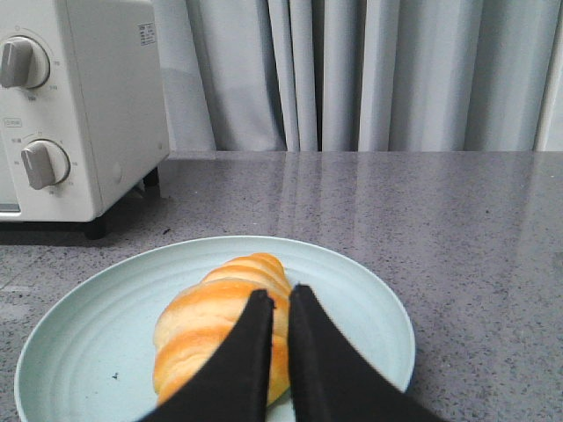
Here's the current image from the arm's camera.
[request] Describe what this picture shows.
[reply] A bread-like item sits on a round pale green plate on a speckled grey surface, with a dark gripper in front, part of a white appliance with knobs at the left and a pale curtain behind.
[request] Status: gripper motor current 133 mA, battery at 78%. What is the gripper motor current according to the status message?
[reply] 133 mA
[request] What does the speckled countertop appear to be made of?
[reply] It appears to be made of granite or a similar stone-like material.
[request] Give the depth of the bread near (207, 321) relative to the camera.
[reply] Roughly 204 millimetres
